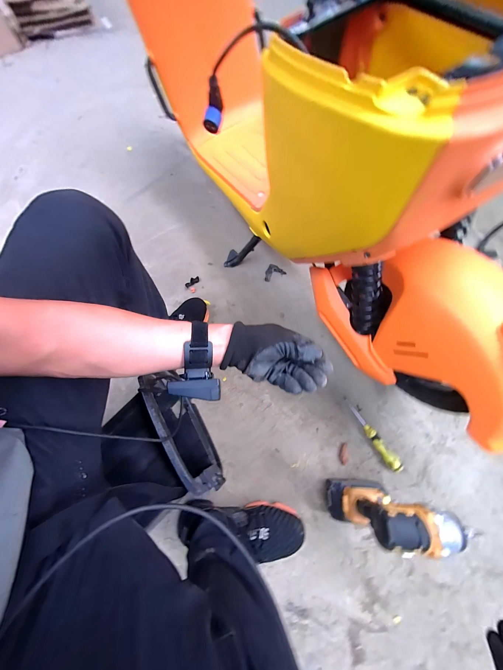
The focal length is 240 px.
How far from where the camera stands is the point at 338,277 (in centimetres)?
52.2

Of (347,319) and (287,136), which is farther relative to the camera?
(347,319)

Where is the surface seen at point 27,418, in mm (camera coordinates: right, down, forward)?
(-291, 108, 316)

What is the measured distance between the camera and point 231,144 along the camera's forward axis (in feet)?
2.598

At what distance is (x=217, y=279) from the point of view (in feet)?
2.779

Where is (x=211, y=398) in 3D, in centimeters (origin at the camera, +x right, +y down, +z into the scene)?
(-5.3, 8.5, 32.5)

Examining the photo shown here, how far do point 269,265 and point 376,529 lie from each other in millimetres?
749

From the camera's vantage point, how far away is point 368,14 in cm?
35.4

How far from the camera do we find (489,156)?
21.3 centimetres

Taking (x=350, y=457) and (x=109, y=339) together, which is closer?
(x=109, y=339)

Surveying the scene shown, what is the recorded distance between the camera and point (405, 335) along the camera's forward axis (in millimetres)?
420

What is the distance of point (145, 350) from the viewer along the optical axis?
0.286 metres

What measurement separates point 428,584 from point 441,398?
0.398 m

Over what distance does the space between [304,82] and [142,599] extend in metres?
0.566

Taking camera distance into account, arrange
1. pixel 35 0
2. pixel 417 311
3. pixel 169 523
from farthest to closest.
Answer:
pixel 35 0 → pixel 169 523 → pixel 417 311

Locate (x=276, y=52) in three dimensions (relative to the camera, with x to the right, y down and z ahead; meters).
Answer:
(0.031, -0.346, 0.298)

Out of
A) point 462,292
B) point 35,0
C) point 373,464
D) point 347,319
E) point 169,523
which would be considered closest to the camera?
point 462,292

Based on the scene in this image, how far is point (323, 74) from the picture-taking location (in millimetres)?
250

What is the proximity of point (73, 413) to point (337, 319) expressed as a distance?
499mm

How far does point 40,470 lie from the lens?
0.293 meters

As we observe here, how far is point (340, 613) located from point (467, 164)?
0.789 metres

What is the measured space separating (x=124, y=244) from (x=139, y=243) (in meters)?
0.617

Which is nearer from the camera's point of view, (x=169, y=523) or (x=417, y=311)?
(x=417, y=311)
